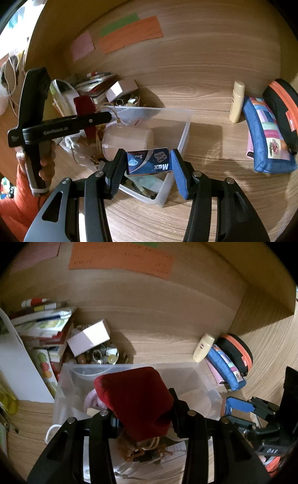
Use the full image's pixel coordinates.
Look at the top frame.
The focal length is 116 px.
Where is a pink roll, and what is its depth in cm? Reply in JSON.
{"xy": [128, 141], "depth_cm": 15.6}
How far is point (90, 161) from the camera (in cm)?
17.6
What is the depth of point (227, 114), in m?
0.258
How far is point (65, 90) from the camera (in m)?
0.319
